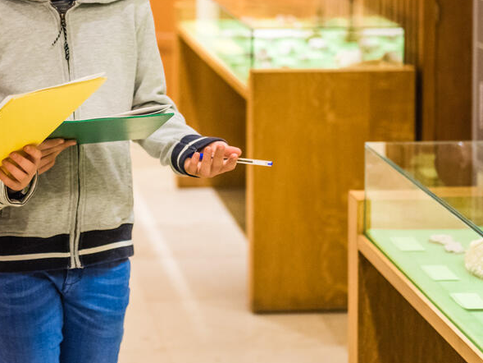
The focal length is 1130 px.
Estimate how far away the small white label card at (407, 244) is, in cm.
289.5
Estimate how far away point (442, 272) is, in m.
2.697
